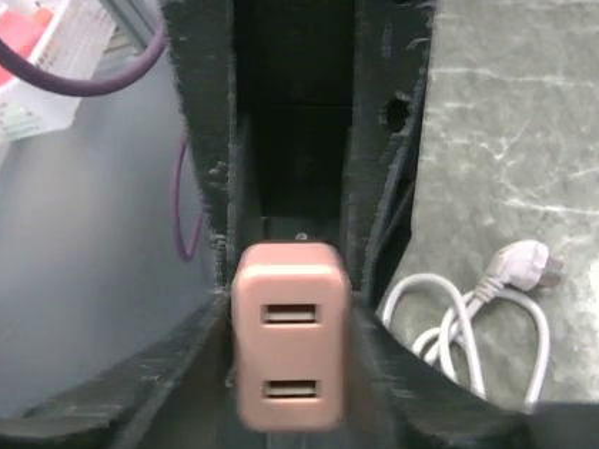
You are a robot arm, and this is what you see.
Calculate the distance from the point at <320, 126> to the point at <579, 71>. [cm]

39.2 centimetres

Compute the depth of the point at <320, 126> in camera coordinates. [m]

0.189 metres

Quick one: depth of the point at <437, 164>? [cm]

48.9 centimetres

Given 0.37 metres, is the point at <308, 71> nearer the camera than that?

yes

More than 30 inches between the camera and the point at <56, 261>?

no

